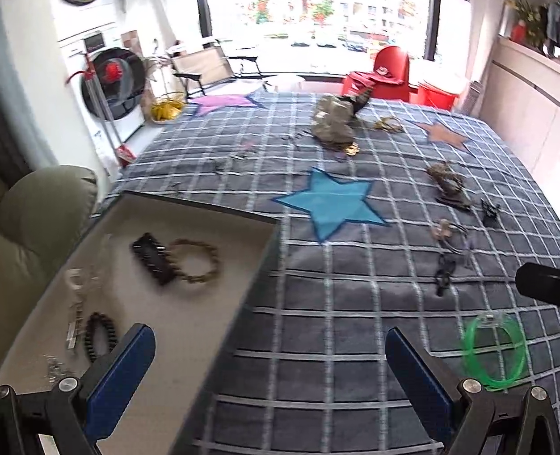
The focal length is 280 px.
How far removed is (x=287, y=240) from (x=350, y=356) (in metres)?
0.132

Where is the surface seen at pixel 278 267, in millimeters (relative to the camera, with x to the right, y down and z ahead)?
(-1, 38, 260)

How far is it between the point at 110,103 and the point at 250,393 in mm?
1932

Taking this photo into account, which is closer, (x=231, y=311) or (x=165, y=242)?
(x=231, y=311)

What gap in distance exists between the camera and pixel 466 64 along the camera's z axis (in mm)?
1483

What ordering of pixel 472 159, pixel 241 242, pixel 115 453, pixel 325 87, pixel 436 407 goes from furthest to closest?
pixel 325 87 > pixel 472 159 > pixel 241 242 > pixel 115 453 > pixel 436 407

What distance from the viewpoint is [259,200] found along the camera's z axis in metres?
0.327

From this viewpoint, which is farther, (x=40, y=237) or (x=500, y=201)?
(x=40, y=237)

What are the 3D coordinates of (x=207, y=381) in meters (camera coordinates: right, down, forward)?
(-0.046, 0.099, 0.154)

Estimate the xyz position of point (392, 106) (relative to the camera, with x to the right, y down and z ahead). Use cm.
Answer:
(25.8, -28.0, 55.4)

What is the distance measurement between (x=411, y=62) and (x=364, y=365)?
2.278 meters

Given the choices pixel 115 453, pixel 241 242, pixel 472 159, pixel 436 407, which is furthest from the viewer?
pixel 472 159

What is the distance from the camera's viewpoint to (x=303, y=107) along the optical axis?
538 mm

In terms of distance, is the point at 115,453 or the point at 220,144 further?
the point at 220,144

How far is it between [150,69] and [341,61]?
145.3 centimetres

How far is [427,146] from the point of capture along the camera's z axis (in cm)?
42.5

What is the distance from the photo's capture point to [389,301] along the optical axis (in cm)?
22.8

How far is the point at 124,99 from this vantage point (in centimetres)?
150.3

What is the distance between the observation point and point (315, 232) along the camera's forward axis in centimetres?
28.9

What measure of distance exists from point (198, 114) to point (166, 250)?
0.393m

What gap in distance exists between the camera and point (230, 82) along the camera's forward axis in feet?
5.370

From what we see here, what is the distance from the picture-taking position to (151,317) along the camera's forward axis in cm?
21.8

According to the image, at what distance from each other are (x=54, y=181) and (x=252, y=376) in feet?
2.091
